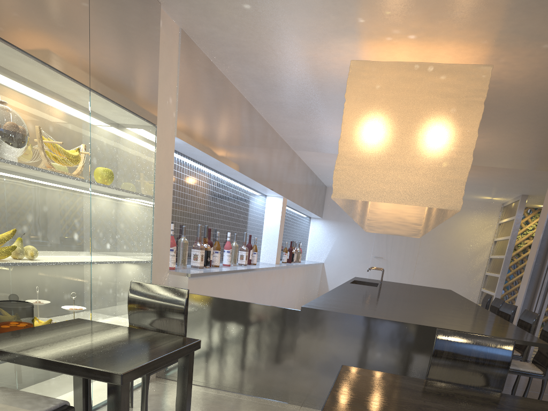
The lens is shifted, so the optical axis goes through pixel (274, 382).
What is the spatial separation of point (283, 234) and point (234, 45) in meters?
2.36

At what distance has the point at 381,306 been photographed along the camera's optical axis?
1.86 metres

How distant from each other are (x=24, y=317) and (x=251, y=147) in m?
1.77

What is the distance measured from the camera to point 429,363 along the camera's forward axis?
116 cm

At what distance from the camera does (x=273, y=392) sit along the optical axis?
168cm

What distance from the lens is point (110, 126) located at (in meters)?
1.23

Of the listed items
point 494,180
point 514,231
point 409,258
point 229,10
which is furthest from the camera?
point 409,258

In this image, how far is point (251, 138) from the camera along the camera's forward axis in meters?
2.32

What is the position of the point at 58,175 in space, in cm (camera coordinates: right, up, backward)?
(-53, 51, -108)

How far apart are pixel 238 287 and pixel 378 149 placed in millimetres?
1046

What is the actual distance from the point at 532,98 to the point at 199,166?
1414 millimetres

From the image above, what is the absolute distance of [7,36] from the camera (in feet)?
2.89

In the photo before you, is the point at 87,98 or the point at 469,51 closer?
the point at 87,98

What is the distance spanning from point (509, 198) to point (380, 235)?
1.27 metres

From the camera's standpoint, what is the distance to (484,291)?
4600 millimetres

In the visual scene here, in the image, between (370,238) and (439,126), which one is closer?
(439,126)

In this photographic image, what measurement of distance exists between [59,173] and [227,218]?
1.56m

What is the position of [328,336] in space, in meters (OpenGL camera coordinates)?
(0.19, 0.16, -1.57)

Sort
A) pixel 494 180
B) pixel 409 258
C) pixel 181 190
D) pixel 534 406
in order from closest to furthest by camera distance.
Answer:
pixel 534 406, pixel 181 190, pixel 494 180, pixel 409 258

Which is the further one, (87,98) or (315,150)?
(315,150)

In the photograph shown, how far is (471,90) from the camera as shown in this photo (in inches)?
53.7

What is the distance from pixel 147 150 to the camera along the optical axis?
4.67ft

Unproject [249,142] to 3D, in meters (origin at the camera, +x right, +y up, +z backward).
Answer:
(-0.13, 1.26, -2.31)
